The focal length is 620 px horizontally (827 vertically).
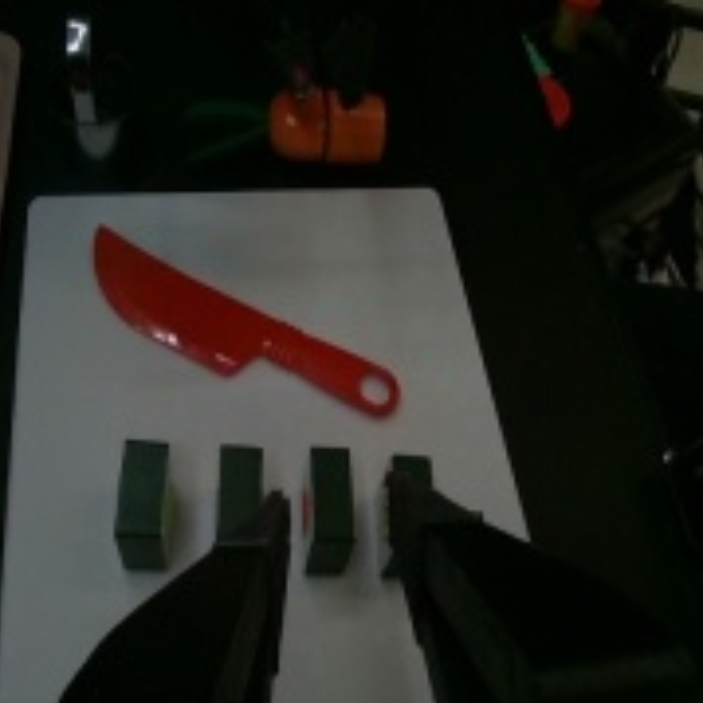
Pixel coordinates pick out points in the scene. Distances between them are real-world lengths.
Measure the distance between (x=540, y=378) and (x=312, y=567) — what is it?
0.170 m

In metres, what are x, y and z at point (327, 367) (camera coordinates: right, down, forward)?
(-0.013, 0.007, 0.345)

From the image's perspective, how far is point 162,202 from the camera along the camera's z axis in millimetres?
379

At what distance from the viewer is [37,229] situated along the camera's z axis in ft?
1.161

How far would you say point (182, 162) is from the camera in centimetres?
39.8

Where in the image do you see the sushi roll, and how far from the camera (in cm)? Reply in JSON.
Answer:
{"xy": [241, 488], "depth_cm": 27.1}

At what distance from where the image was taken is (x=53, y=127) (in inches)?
15.44

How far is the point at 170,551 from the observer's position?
11.34 inches

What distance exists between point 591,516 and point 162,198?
0.943 ft

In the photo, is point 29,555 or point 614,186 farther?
point 614,186

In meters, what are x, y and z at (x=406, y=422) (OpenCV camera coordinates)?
(0.030, 0.030, 0.344)

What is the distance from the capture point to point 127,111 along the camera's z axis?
0.385 meters

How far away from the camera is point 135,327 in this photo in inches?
13.25

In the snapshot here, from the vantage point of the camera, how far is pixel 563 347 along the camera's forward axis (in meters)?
0.388

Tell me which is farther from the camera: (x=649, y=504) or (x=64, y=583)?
(x=649, y=504)

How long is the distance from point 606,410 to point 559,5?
47.2 cm

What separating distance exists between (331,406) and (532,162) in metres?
0.221

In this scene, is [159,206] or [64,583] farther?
[159,206]
